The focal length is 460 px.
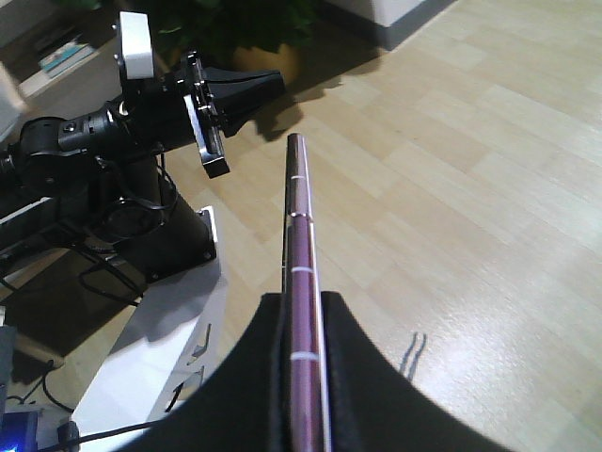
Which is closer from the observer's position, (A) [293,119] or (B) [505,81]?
(B) [505,81]

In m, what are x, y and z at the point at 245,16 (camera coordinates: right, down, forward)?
(-0.184, -0.650, 1.563)

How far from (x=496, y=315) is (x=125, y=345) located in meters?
0.968

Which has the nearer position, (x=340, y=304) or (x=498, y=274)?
(x=340, y=304)

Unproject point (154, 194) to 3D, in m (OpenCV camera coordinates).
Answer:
(-0.145, -0.017, 0.465)

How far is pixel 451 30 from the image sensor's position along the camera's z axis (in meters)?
1.898

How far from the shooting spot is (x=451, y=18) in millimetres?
1937

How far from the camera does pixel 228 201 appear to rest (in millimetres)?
1705

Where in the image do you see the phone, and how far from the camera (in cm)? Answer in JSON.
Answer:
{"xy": [294, 227], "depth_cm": 12.4}

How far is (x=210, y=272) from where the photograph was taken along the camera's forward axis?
560mm

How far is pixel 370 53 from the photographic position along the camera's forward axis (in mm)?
1952

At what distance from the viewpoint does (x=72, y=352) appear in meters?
1.512

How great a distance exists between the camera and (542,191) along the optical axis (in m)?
1.384

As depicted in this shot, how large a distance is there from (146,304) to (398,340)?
73.8 centimetres

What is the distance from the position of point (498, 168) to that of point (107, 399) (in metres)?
1.304

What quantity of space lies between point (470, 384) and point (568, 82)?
3.640 ft

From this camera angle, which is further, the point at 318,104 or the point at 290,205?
the point at 318,104

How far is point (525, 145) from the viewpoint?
4.895ft
